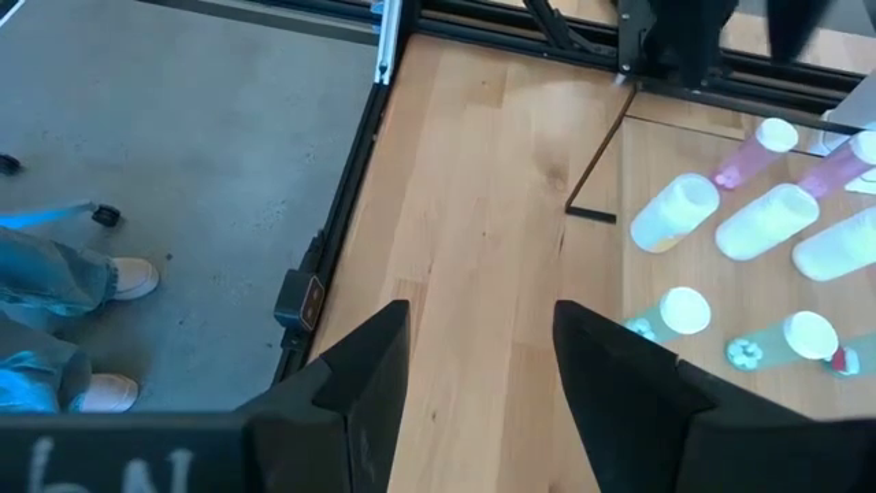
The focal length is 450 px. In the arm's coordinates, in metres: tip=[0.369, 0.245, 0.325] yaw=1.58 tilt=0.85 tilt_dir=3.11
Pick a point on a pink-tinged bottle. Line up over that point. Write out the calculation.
Pink-tinged bottle: at (774, 138)
Going straight down, the gripper lands at: (429, 436)
Gap right in the image: about 0.239 m
Gap up in the image: about 0.182 m
Image right, in the arm's axes = (cos(yaw), sin(yaw)) = (cos(1.58), sin(1.58)) = (-0.009, 1.000)
Image up, in the arm's axes = (-sin(yaw), cos(yaw)) = (-1.000, -0.009)
Move = gap right * image right + gap up * image up = 0.239 * (-0.009, 1.000) + 0.182 * (-1.000, -0.009) = (-0.184, 0.237) m
New position = tip + move = (0.369, 0.245) + (-0.184, 0.237) = (0.185, 0.482) m
Length of the move = sqrt((-0.184)^2 + 0.237^2) = 0.300 m
Lined up before moving (within 0.02 m)? 0.300 >= 0.02, so no
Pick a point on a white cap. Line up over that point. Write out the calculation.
White cap: at (686, 312)
Going straight down, the gripper lands at: (429, 436)
Gap right in the image: about 0.137 m
Gap up in the image: about 0.050 m
Image right, in the arm's axes = (cos(yaw), sin(yaw)) = (cos(1.58), sin(1.58)) = (-0.009, 1.000)
Image up, in the arm's axes = (-sin(yaw), cos(yaw)) = (-1.000, -0.009)
Move = gap right * image right + gap up * image up = 0.137 * (-0.009, 1.000) + 0.050 * (-1.000, -0.009) = (-0.051, 0.137) m
New position = tip + move = (0.369, 0.245) + (-0.051, 0.137) = (0.318, 0.382) m
Length of the move = sqrt((-0.051)^2 + 0.137^2) = 0.146 m
Lined up before moving (within 0.02 m)? 0.146 >= 0.02, so no
